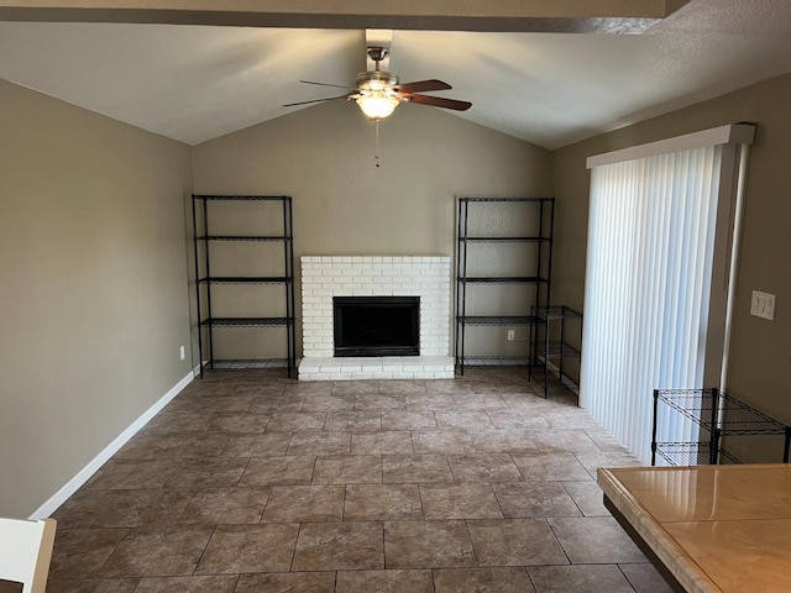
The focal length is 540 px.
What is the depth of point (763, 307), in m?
2.480
